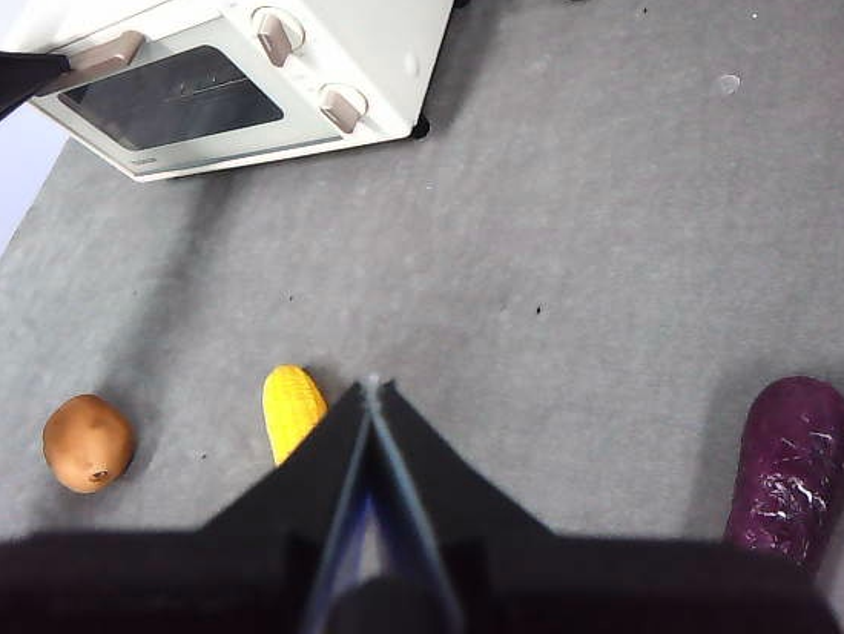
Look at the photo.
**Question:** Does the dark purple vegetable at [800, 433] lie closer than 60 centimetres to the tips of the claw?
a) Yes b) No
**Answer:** a

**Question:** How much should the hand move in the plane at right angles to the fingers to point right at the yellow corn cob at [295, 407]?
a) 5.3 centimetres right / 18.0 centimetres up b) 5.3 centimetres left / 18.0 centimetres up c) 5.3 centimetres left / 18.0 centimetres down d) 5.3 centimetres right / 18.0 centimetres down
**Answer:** c

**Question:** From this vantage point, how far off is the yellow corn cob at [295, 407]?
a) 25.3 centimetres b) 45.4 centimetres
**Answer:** b

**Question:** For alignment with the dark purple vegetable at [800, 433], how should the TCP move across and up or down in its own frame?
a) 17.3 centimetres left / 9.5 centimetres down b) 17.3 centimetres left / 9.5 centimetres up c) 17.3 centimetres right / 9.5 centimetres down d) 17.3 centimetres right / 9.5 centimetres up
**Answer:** c

